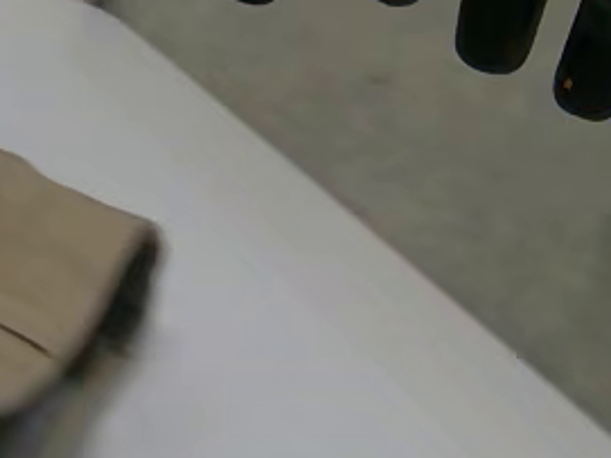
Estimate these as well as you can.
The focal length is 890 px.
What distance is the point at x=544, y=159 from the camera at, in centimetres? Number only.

66.2

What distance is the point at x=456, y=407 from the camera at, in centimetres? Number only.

52.7

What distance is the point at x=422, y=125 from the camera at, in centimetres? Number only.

72.3

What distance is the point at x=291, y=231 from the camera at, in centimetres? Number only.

64.2

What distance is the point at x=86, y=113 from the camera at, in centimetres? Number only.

63.8

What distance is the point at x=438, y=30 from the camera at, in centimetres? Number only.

71.8

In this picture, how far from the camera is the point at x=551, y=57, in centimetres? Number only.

66.1

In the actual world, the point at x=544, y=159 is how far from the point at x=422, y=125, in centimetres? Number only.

10.4

